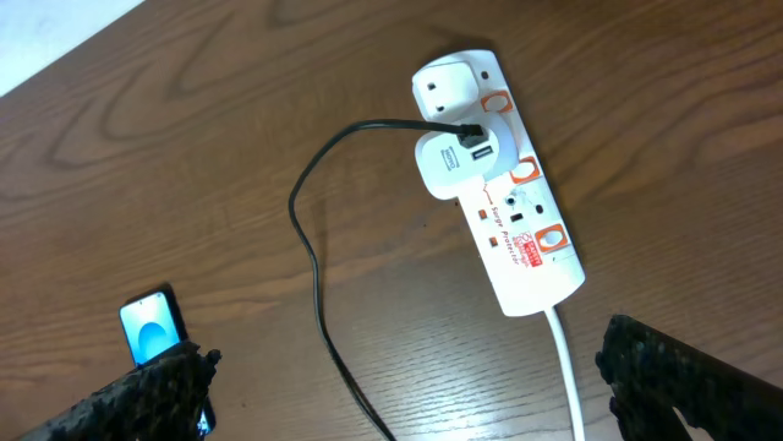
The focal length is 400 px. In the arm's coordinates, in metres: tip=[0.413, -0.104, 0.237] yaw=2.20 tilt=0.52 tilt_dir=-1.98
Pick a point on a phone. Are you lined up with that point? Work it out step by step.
Phone: at (151, 317)
Going straight down, the gripper lands at: (471, 265)
Error right in the picture ~ -0.337 m
Error up in the picture ~ -0.067 m
Picture right, in the arm's axes = (cos(yaw), sin(yaw)) = (cos(2.20), sin(2.20)) = (-0.589, 0.808)
Picture up, in the arm's axes = (-sin(yaw), cos(yaw)) = (-0.808, -0.589)
Move = error right * picture right + error up * picture up = -0.337 * (-0.589, 0.808) + (-0.067) * (-0.808, -0.589) = (0.253, -0.233) m
Goal = tip + move = (0.413, -0.104) + (0.253, -0.233) = (0.666, -0.337) m
Length of the move = sqrt(0.253**2 + (-0.233)**2) = 0.344 m
Lined up (within 0.02 m)? 0.344 >= 0.02, so no
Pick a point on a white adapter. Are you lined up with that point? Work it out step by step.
White adapter: at (487, 173)
Going straight down, the gripper lands at: (471, 265)
Error right in the picture ~ 0.016 m
Error up in the picture ~ 0.069 m
Picture right, in the arm's axes = (cos(yaw), sin(yaw)) = (cos(2.20), sin(2.20)) = (-0.589, 0.808)
Picture up, in the arm's axes = (-sin(yaw), cos(yaw)) = (-0.808, -0.589)
Move = error right * picture right + error up * picture up = 0.016 * (-0.589, 0.808) + 0.069 * (-0.808, -0.589) = (-0.065, -0.028) m
Goal = tip + move = (0.413, -0.104) + (-0.065, -0.028) = (0.348, -0.132) m
Length of the move = sqrt((-0.065)**2 + (-0.028)**2) = 0.071 m
Lined up (within 0.02 m)? 0.071 >= 0.02, so no
